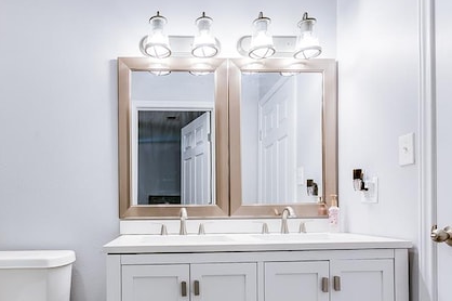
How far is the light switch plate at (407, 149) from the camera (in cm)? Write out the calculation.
Endpoints: (406, 133), (407, 165)
Actual size ≈ 12.4 cm
Size in pixels = sqrt((407 - 406)^2 + (165 - 133)^2) = 32 px
Focal length ≈ 360 px
Distance = focal length * actual size / size in pixels = 360 * 12.4 / 32 = 139.5 cm
